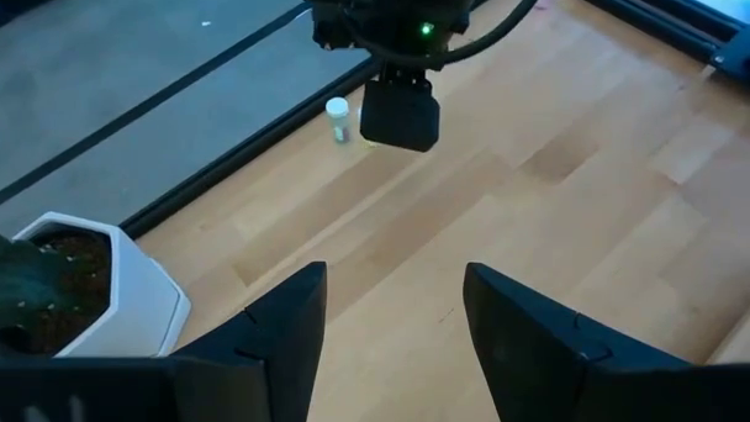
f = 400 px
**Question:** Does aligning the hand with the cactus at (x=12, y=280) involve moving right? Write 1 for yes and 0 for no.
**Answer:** 0

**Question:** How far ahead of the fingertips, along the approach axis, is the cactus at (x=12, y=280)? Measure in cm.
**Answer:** 15.8 centimeters

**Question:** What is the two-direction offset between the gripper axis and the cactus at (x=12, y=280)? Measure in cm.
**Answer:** 26.4 centimeters to the left, 8.7 centimeters down

